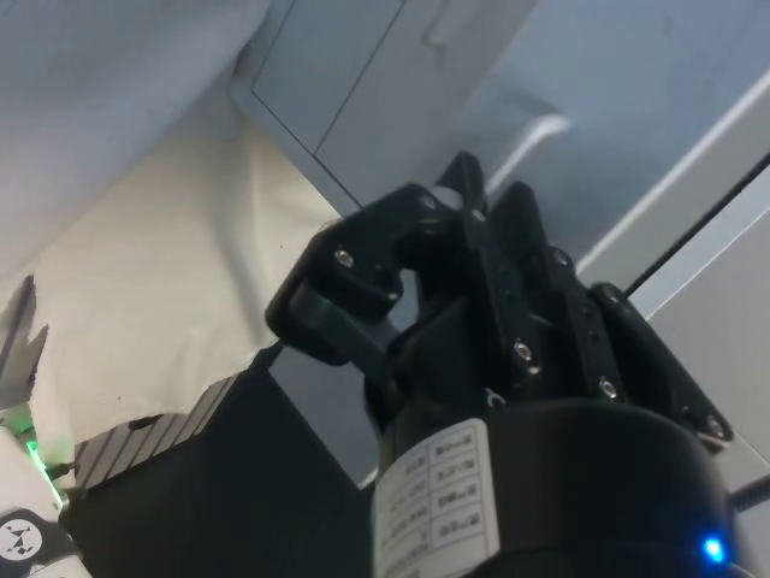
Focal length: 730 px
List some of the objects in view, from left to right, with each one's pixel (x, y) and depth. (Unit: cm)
- gray metal cabinet: [321, 49], 51.3 cm
- gray metal cabinet: [432, 59], 46.7 cm

